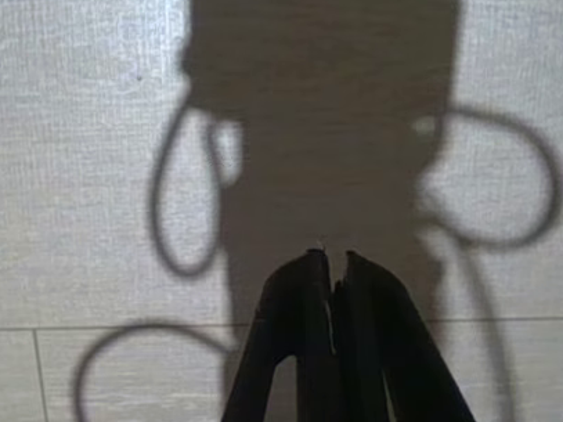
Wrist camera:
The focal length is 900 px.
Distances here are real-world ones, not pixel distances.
Query: Judging from the image, how far is point (65, 323) from point (435, 71)?
Result: In the real scene, point (65, 323) and point (435, 71) are separated by 0.24m, point to point.
Query: Based on this photo, what's the distance between point (556, 385) and point (263, 43)?
Result: In the real scene, point (556, 385) and point (263, 43) are separated by 0.25m, point to point.
Query: What is the depth value of point (263, 43)?
Result: The distance from the camera to point (263, 43) is 0.46m.
Query: How far into the scene is point (435, 71), counting from the camera?
Result: From where the picture was taken, point (435, 71) is about 0.46m away.
Query: What's the 3D distance point (197, 260) to point (400, 183)?
Result: Point (197, 260) and point (400, 183) sit about 0.12m from each other.
Query: Looking at this photo, what's the depth of point (462, 217)?
Result: Point (462, 217) is at a depth of 0.48m.
Query: How far is point (197, 260) from where the picture was taken?
Result: Along the camera's viewing axis, point (197, 260) is 0.48m out.
Query: From this vantage point, how far off is point (556, 385)?
Result: The camera depth at point (556, 385) is 0.51m.
